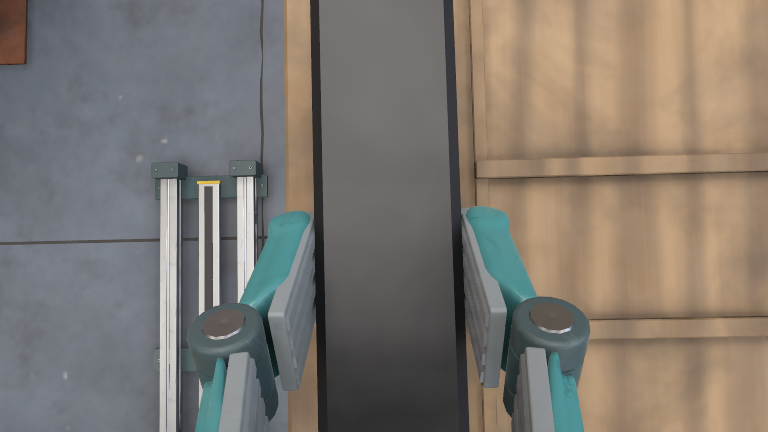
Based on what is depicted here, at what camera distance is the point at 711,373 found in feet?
1.403

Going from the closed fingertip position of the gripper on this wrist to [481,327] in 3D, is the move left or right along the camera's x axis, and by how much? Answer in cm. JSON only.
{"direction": "right", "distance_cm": 2.0}

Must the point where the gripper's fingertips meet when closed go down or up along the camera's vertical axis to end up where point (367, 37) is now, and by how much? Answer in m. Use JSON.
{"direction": "up", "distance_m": 0.064}

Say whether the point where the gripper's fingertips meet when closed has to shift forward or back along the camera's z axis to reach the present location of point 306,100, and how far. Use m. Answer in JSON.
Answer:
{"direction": "forward", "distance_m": 0.317}

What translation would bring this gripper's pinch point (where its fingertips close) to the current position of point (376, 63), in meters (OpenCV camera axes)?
(-0.003, -0.057, 0.000)

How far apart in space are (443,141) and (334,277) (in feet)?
0.152

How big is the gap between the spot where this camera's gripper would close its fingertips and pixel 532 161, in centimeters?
33.0

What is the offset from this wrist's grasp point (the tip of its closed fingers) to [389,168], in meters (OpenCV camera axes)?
(0.000, -0.028, -0.002)

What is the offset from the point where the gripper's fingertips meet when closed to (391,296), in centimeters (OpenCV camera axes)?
(0.1, 0.6, -0.4)

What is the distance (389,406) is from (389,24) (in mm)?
102

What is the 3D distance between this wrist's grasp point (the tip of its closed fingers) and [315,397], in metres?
0.339

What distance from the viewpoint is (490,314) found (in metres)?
0.104

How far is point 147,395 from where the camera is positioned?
1.297m

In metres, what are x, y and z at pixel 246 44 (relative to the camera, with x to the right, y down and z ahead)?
(-0.371, -0.462, 1.345)

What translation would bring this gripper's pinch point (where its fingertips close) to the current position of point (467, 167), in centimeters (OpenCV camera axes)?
(7.3, -5.9, 30.9)

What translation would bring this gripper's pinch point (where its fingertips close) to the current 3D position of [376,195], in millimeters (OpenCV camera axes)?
(-3, -21, -2)

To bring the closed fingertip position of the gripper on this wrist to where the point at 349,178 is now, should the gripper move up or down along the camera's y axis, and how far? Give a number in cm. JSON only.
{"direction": "up", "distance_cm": 2.6}

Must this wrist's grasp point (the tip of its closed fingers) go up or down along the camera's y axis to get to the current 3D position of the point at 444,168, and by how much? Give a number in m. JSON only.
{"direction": "up", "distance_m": 0.028}

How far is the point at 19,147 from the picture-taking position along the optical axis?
1347 mm

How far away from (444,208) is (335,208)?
0.029 m
